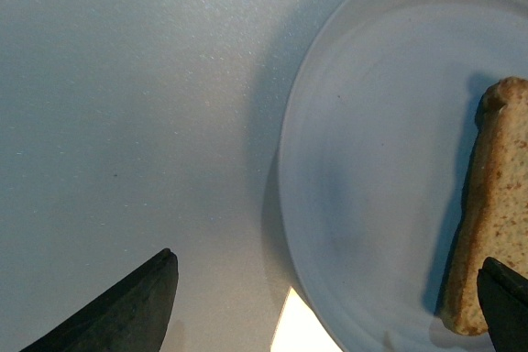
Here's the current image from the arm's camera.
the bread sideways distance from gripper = 0.09 m right.
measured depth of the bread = 0.15 m.
